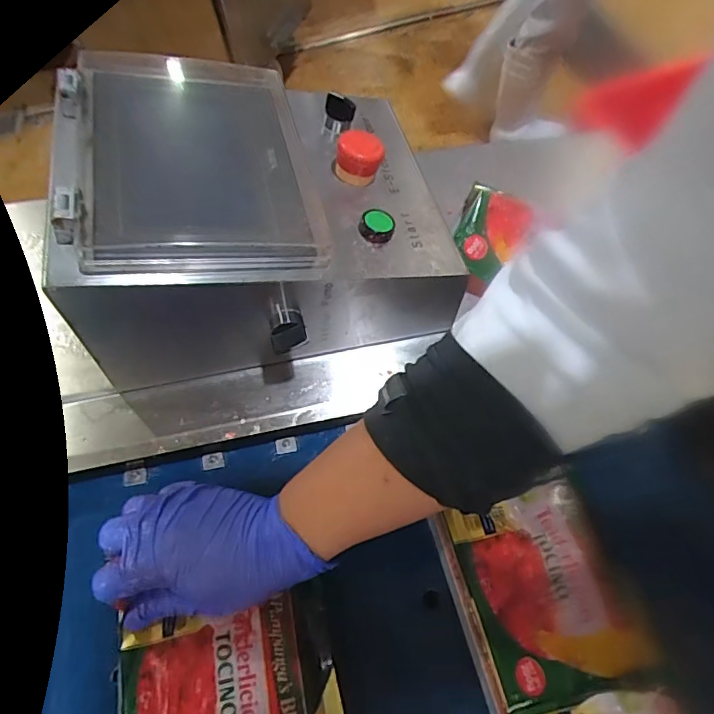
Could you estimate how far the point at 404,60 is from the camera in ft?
6.701

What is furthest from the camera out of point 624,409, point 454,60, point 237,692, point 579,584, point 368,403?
point 454,60

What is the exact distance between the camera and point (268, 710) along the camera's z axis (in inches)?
12.55

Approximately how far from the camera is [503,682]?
1.130 feet

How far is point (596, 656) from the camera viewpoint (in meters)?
0.364

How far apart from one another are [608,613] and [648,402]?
181mm

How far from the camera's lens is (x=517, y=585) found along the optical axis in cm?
37.7

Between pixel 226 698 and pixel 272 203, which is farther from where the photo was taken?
pixel 272 203

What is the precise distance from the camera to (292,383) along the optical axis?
44.4 centimetres

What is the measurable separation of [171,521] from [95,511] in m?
0.115

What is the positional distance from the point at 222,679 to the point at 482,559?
0.194m

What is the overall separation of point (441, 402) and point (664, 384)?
0.391ft

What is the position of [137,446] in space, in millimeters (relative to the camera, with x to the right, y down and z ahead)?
(-173, 71, 410)

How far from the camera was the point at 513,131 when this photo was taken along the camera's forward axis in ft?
5.512

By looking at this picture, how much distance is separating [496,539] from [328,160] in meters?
0.342

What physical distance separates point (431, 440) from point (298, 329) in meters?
0.149

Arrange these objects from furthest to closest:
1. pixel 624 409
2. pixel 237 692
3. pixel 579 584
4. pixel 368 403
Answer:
pixel 368 403 → pixel 579 584 → pixel 237 692 → pixel 624 409

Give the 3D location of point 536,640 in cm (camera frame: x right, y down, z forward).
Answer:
(12.6, 19.9, 36.4)

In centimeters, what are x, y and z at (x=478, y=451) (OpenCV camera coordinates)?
(6.8, 5.3, 28.9)

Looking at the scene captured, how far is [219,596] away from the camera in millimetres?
324

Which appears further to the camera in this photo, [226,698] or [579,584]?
[579,584]

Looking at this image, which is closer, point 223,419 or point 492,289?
point 492,289

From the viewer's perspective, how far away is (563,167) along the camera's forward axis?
2.058 ft
